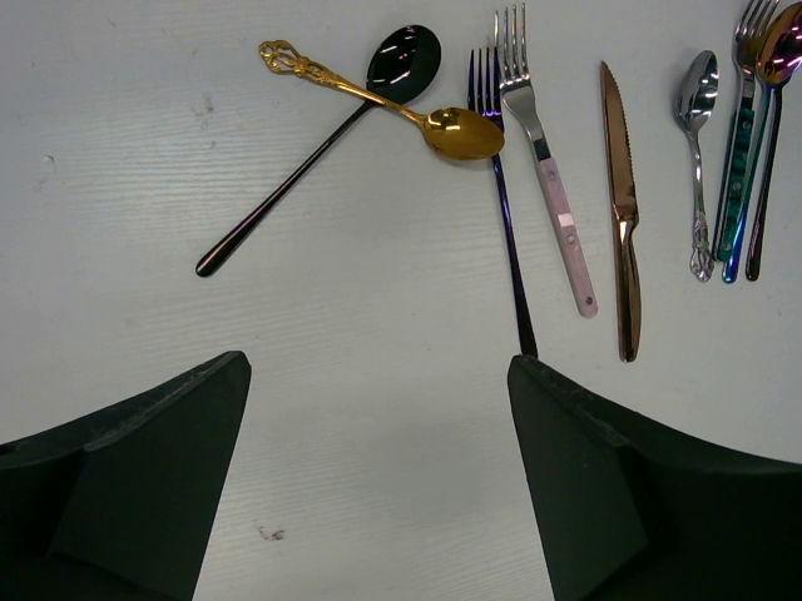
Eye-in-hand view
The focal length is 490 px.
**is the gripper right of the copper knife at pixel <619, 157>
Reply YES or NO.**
NO

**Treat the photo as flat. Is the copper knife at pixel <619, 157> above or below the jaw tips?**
above

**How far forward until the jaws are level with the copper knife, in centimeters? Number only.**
22.4

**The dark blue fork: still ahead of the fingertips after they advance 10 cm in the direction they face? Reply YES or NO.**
YES

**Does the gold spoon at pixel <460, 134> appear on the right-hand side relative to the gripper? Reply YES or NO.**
YES

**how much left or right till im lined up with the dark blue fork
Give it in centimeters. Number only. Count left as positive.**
-6.2

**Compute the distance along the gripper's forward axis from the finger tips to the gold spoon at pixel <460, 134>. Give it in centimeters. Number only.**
20.2

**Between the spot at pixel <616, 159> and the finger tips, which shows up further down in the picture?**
the finger tips

